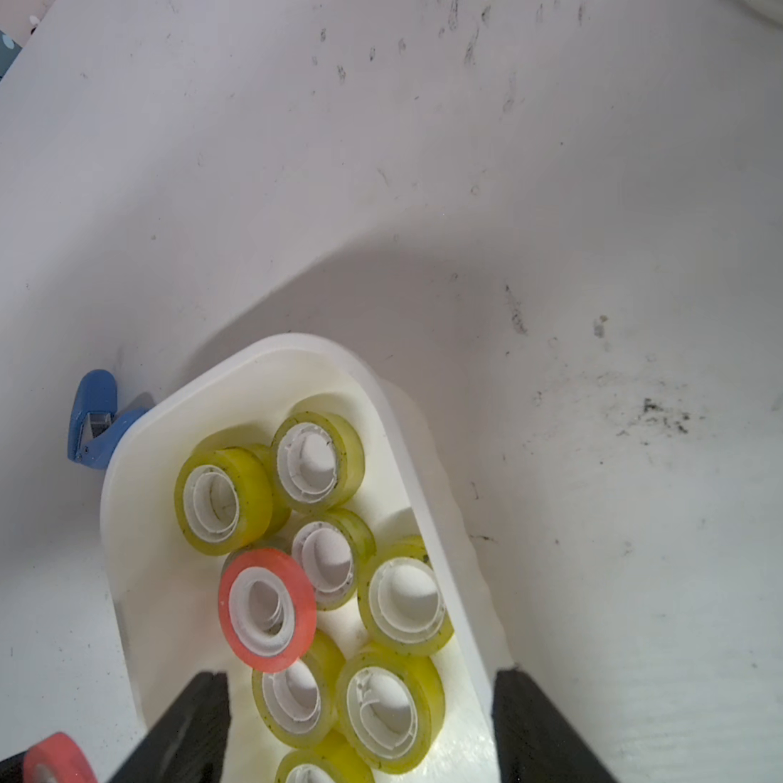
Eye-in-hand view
The yellow roll @ (389,688) has a depth from the camera of 22 cm.
From the image, the width of the yellow roll @ (389,688) is estimated at 5 cm.
The distance from the camera to the blue clip is 32 cm.
